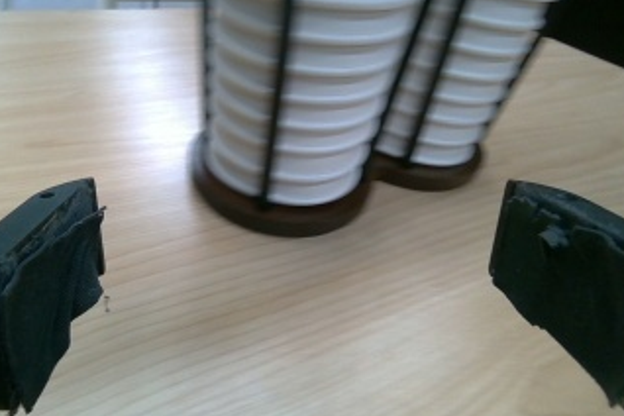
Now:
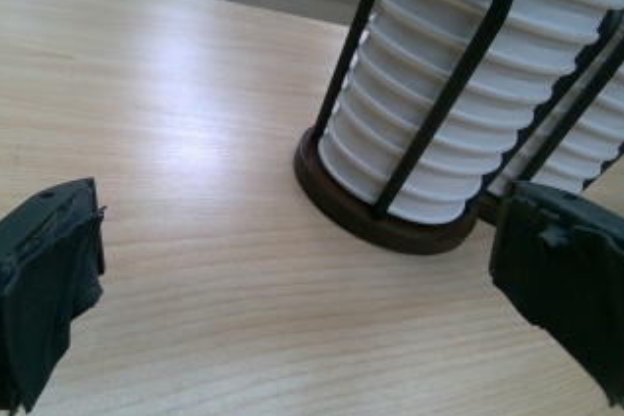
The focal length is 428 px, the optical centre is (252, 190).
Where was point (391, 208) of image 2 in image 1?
[275, 198]
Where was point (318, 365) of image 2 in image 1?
[198, 369]
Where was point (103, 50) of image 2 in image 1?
out of view
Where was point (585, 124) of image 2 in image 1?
[455, 75]
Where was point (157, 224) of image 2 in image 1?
hidden
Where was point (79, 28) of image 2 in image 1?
out of view
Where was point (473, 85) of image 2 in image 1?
[304, 69]
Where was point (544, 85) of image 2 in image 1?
[374, 53]
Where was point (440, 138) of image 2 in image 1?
[293, 124]
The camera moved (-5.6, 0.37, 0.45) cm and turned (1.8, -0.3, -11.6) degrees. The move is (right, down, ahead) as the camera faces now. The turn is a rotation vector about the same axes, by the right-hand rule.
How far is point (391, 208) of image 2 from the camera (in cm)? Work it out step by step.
Same point in image 1: (275, 198)
Lens distortion: small
Without the rotation = (275, 198) rotated by (-1.8, 0.3, 11.6) degrees = (274, 216)
Parallax in x = 274 - 391 = -117 px
Pixels from centre = 274 - 252 = 22 px
Depth = (focal length * move right - pixels from centre * move ahead) / parallax = (428 * (-5.6) - 22 * 0.45) / (-117) = (-2396.8 - 9.9) / (-117) = -2406.7 / (-117) = 20.6 cm
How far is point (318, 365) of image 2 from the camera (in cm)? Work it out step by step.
Same point in image 1: (198, 369)
Lens distortion: small
Without the rotation = (198, 369) rotated by (-1.8, 0.3, 11.6) degrees = (163, 370)
Parallax in x = 163 - 318 = -155 px
Pixels from centre = 163 - 252 = -89 px
Depth = (focal length * move right - pixels from centre * move ahead) / parallax = (428 * (-5.6) - (-89) * 0.45) / (-155) = (-2396.8 - (-40.05)) / (-155) = -2356.75 / (-155) = 15.2 cm
